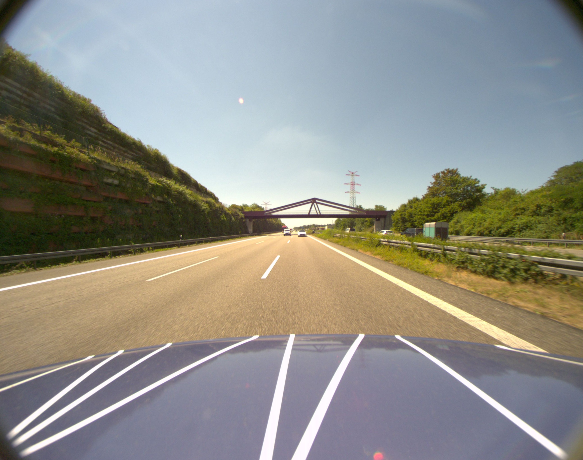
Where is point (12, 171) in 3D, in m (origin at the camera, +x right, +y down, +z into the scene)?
(-16.42, -3.53, 11.98)

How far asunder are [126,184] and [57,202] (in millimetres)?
6703

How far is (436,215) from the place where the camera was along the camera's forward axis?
136 ft

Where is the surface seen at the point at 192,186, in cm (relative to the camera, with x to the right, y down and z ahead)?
(-2118, -959, 4321)

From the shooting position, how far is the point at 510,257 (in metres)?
5.32

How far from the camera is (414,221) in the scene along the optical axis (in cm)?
4834

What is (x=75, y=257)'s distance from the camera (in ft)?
36.8

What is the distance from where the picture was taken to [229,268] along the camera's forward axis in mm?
9127

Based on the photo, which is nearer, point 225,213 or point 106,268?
point 106,268

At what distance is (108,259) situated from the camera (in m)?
13.7

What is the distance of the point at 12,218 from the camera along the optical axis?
11.2 m

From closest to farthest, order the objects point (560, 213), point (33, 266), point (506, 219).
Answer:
point (33, 266)
point (560, 213)
point (506, 219)

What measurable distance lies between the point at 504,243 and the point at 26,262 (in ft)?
131

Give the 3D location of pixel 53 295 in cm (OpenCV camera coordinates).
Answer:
(-679, 178, 582)

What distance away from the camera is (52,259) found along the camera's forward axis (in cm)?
1018

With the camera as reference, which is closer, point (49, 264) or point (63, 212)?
point (49, 264)

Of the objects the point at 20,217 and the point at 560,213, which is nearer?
the point at 20,217

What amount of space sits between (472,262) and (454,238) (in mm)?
22521

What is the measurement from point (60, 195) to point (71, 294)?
41.9 feet

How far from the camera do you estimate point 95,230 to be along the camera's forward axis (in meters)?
15.6

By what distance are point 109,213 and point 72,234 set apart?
144 inches

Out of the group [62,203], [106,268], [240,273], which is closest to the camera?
[240,273]

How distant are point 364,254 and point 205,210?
2924 centimetres
